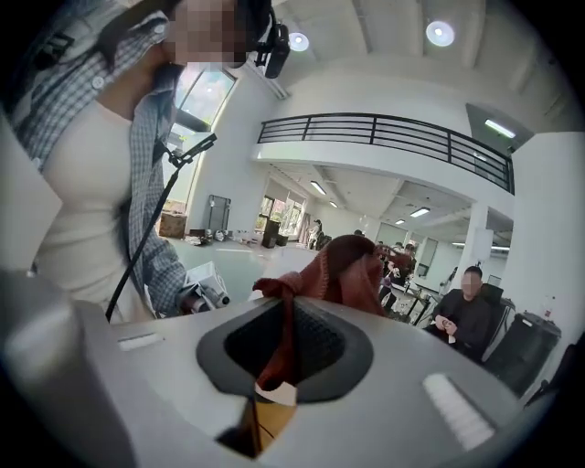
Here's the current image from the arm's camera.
**Question:** Which one is closer to the lens, point (381, 169) or point (210, 245), in this image?
**Answer:** point (381, 169)

**Question:** Point (209, 186) is how far from the camera? Measure in feet. Number only.
**Answer:** 9.8

**Question:** How much distance separates the camera from point (182, 227)? Measure in feet. Number only.
**Answer:** 8.5

